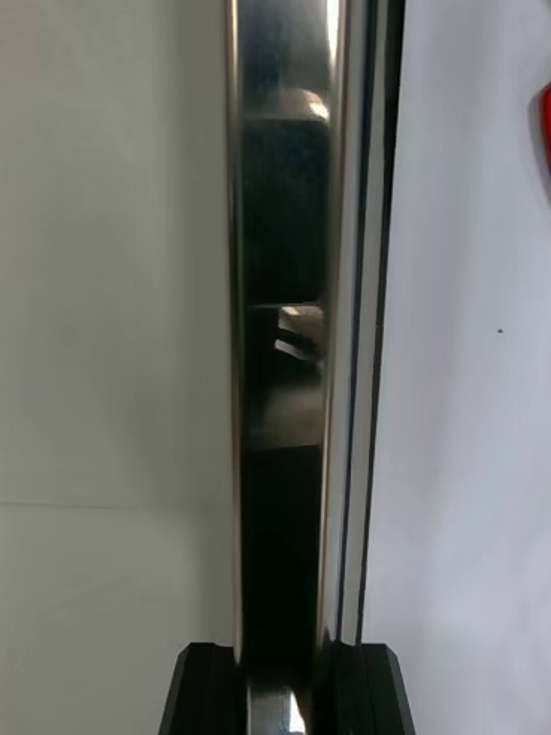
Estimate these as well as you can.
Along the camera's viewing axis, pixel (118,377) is 111 mm out.
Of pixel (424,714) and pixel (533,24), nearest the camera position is pixel (533,24).
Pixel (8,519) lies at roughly 121 mm from the camera.
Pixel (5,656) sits 133 mm from the camera.
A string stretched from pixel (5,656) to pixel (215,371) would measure 86 mm.
